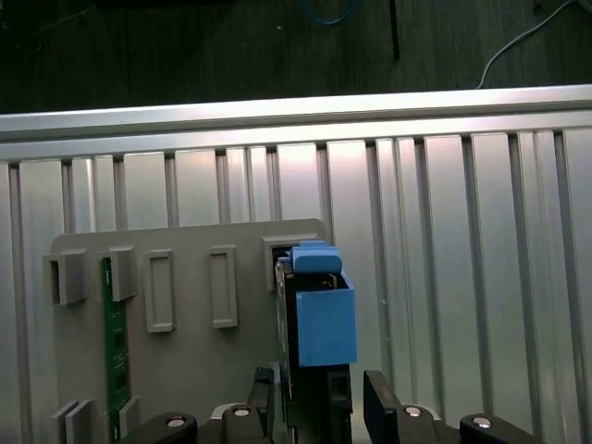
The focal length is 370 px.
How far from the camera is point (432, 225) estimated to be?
0.29 meters

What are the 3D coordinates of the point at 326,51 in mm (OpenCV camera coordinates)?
(95, -565, 1174)

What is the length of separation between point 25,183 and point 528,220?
1.308 ft

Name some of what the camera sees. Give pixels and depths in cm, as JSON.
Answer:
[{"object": "fixture", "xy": [185, 369], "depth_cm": 27.2}, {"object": "disk", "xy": [320, 314], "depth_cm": 12.8}, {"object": "green memory stick", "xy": [115, 343], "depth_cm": 25.4}]

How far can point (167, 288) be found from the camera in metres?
0.27

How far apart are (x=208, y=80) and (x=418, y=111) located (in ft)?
3.27

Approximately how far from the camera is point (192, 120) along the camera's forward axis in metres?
0.28

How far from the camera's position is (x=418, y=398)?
28.9 centimetres

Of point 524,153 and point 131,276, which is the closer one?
point 131,276

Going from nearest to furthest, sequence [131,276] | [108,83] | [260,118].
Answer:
1. [131,276]
2. [260,118]
3. [108,83]

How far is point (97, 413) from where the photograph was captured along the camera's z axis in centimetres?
26.7

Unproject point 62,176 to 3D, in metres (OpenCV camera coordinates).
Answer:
(-0.180, -0.039, 0.278)

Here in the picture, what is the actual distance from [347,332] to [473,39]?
140.7cm

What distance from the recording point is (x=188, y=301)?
27.3 cm

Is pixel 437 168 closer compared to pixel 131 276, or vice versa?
pixel 131 276

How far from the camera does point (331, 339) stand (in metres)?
0.13

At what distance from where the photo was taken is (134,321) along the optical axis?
27.1 centimetres

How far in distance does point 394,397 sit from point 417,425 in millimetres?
22
